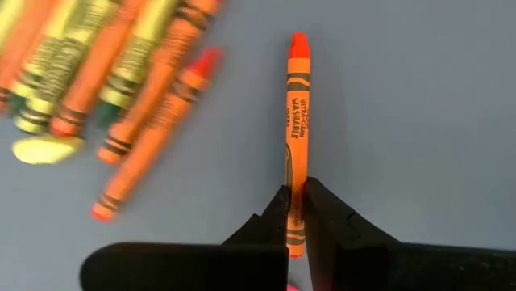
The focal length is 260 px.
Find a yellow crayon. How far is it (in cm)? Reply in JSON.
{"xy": [35, 114], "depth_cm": 10.5}
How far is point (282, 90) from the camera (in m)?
0.11
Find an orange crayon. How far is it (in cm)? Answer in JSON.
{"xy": [180, 99], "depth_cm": 10.6}
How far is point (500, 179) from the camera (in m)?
0.11
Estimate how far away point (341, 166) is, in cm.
11.4
